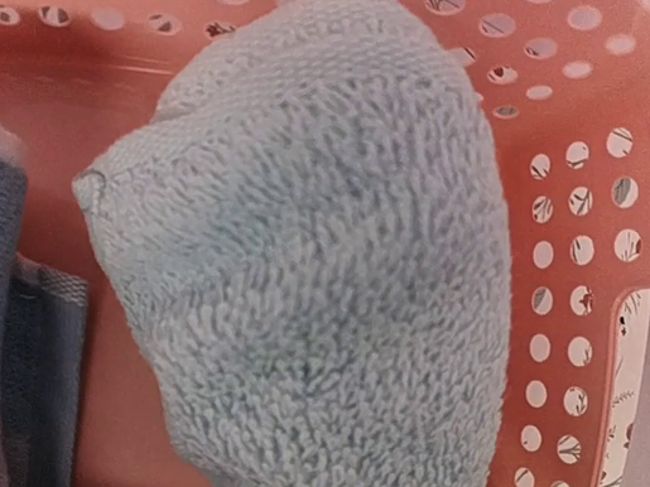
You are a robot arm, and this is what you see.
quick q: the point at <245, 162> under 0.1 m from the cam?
yes
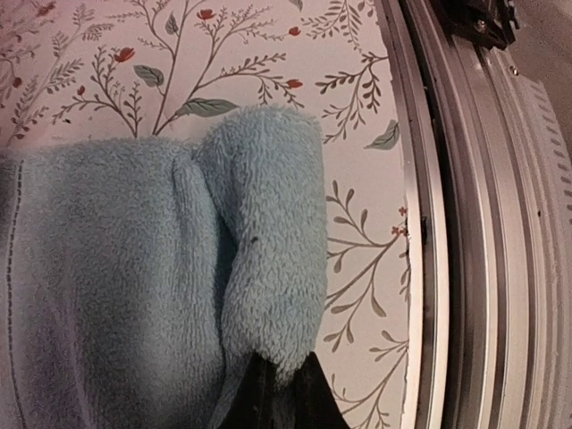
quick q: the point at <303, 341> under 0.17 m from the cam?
yes
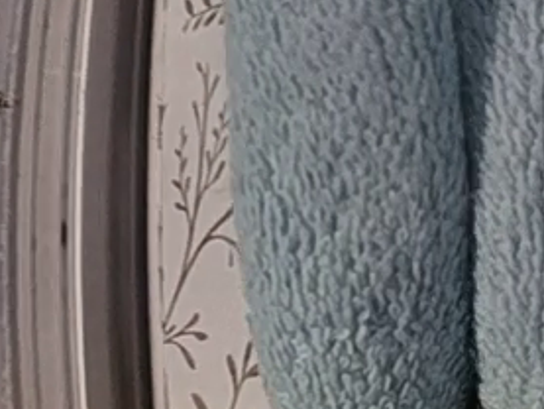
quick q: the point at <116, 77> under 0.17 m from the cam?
no
